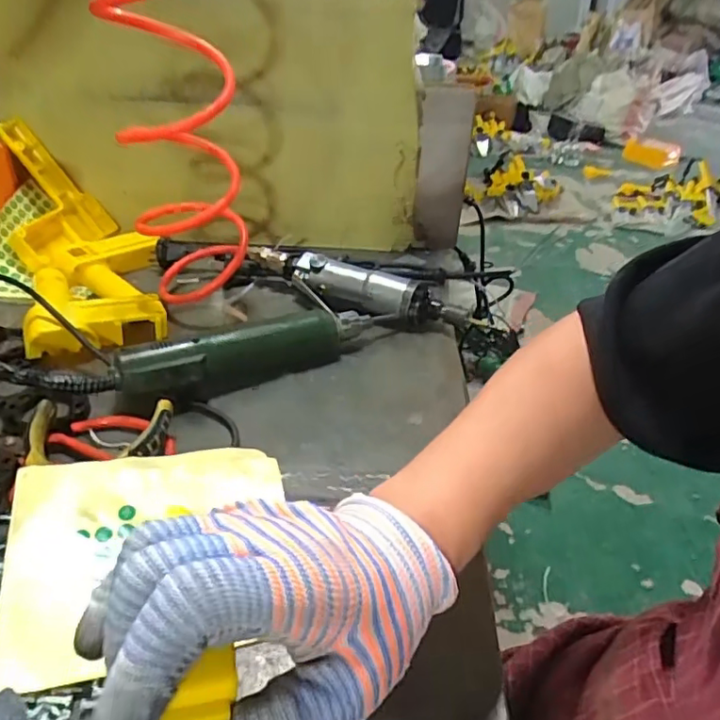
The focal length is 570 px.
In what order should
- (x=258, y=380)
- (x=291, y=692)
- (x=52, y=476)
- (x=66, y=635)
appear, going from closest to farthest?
1. (x=291, y=692)
2. (x=66, y=635)
3. (x=52, y=476)
4. (x=258, y=380)

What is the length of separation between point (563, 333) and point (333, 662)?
23.6 cm

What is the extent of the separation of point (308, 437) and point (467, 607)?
182 mm

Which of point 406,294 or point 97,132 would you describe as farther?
point 97,132

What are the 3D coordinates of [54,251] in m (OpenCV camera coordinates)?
(-0.337, -0.120, 0.633)

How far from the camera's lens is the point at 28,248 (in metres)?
0.617

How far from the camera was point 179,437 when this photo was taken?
422mm

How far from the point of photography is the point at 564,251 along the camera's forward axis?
2735 millimetres

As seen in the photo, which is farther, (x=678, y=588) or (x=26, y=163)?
(x=678, y=588)

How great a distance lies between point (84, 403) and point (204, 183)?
33.0 centimetres

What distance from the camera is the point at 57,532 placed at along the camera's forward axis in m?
0.321

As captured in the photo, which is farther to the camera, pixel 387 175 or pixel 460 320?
pixel 387 175

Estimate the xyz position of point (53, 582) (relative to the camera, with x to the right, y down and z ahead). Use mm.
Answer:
(-161, 117, 302)

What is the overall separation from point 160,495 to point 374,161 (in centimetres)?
45.1

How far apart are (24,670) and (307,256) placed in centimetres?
41.3

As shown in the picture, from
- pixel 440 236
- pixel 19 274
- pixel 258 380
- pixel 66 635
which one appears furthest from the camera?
pixel 440 236

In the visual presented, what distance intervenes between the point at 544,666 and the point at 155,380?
354mm

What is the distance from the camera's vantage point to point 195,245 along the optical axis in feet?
2.161

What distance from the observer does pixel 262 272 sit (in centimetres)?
62.4

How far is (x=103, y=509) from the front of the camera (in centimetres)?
33.8

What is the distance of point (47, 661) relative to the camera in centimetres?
27.4

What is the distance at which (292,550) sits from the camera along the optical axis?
0.184 m

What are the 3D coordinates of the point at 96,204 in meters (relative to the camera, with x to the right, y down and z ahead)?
(-0.318, -0.188, 0.694)
